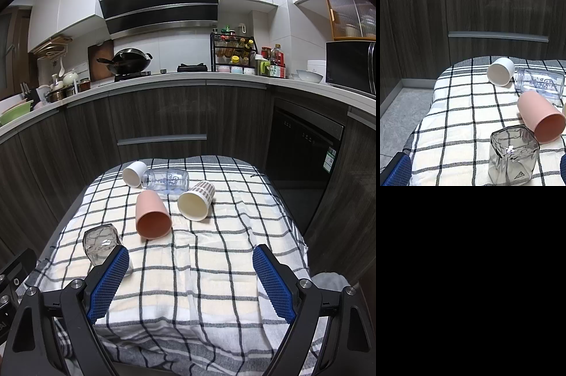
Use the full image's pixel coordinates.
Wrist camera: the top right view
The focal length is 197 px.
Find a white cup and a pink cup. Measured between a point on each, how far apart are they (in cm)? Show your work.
White cup: pixel (501, 72), depth ~ 51.9 cm
Pink cup: pixel (540, 117), depth ~ 34.2 cm
Offset in the image plane ~ 12.0 cm
Depth offset = 51.9 - 34.2 = 17.7 cm
Total distance = sqrt(offset in the image plane**2 + depth offset**2) = sqrt(12.0**2 + 17.7**2) = 21.4 cm
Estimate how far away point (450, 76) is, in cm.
58.6
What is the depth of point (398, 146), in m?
0.968
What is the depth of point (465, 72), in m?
0.607
